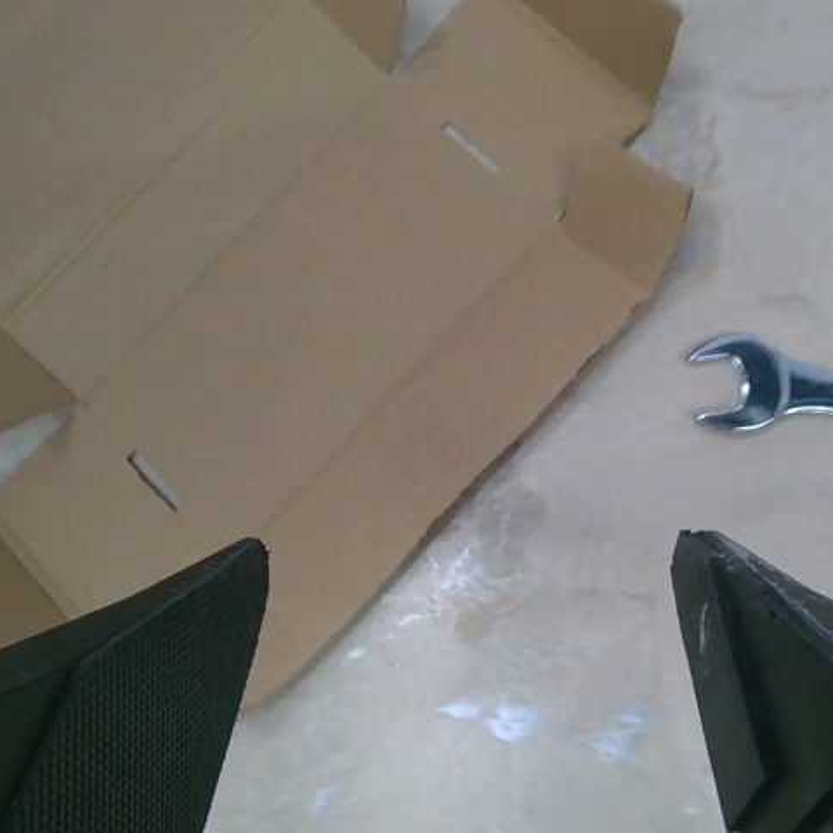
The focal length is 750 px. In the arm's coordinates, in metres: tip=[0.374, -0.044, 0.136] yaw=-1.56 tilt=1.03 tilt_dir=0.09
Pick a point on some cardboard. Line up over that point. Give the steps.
Cardboard: pixel (302, 255)
Spot straight below the gripper: (540, 551)
Error right in the image ~ -0.092 m
Error up in the image ~ 0.113 m
Image right, in the arm's axes = (cos(yaw), sin(yaw)) = (cos(-1.56), sin(-1.56)) = (0.011, -1.000)
Image up, in the arm's axes = (-sin(yaw), cos(yaw)) = (1.000, 0.011)
Move = error right * image right + error up * image up = -0.092 * (0.011, -1.000) + 0.113 * (1.000, 0.011) = (0.112, 0.093) m
Goal = tip + move = (0.374, -0.044) + (0.112, 0.093) = (0.486, 0.049) m
Length of the move = sqrt(0.112**2 + 0.093**2) = 0.146 m
Lined up already (within 0.02 m)? 0.146 >= 0.02, so no
